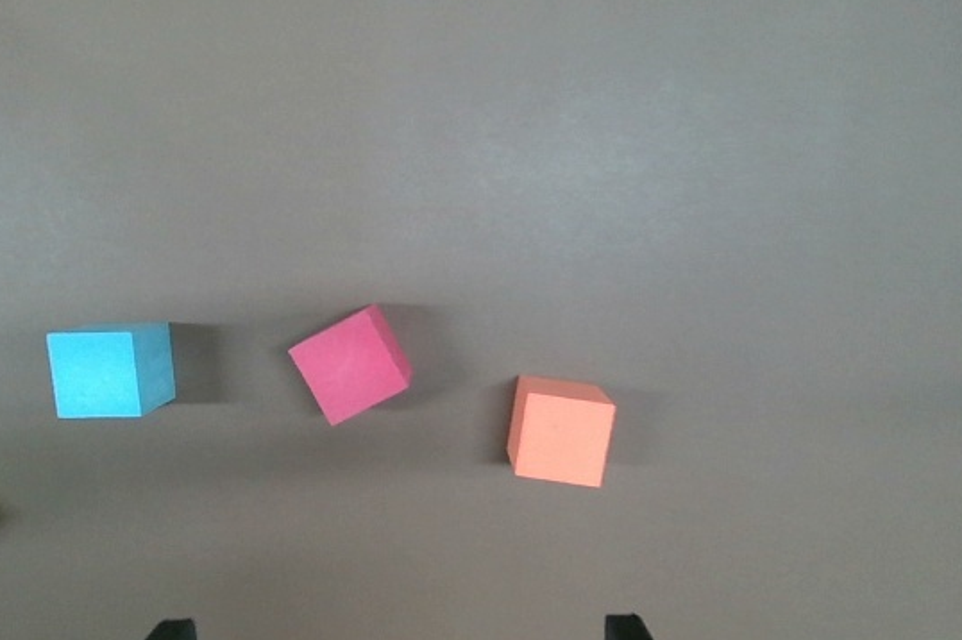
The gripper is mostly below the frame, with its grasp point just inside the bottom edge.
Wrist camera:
Prompt: Are the gripper and the orange block near (562, 417) aligned to within 2 in? Write 1 for yes and 0 for no.
Response: 0

Prompt: Are the gripper and the pinkish-red block near (351, 363) aligned to within 1 in? Write 1 for yes and 0 for no.
Response: 0

Prompt: What's the spacing between the jaw tips and the light blue block near (113, 370)? Roughly is fine.
Response: Around 15 in.

Prompt: tcp to the pinkish-red block near (351, 363) along the approach axis, how far
Roughly is fine.
Response: Around 12 in.

